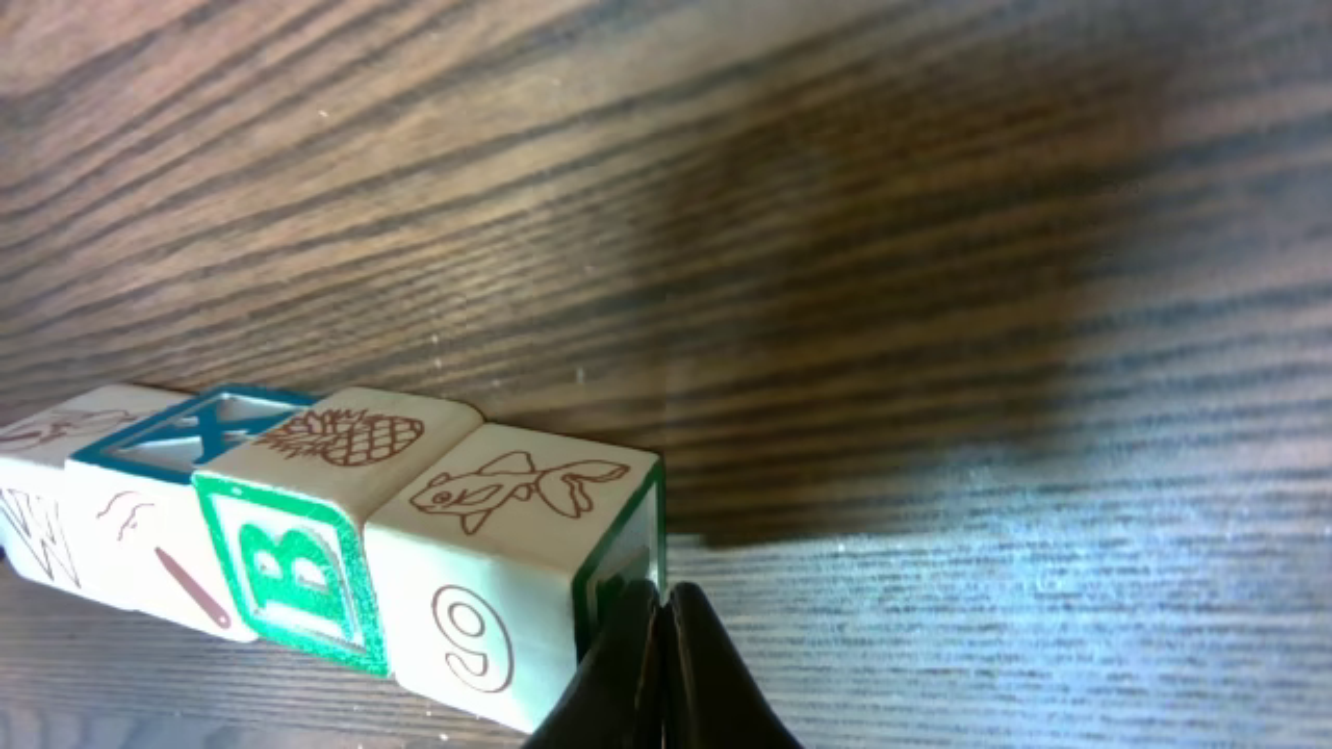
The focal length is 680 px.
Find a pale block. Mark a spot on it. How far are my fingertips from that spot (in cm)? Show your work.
Where the fingertips would meet: pixel (658, 620), depth ≈ 9.5 cm
Pale block: pixel (132, 469), depth ≈ 10.4 cm
Ahead = object depth - fingertip depth = 10.4 - 9.5 = 0.9 cm
Right of the fingertips ≈ -8.2 cm
Down from the fingertips ≈ -2.0 cm
Distance = √(ahead² + right² + down²) = √(0.9² + (-8.2)² + (-2.0)²) = 8.5 cm
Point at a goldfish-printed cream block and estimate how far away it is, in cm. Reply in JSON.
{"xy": [510, 544], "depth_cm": 8.2}
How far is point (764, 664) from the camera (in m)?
0.112
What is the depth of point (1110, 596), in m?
0.087
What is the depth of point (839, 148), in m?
0.077
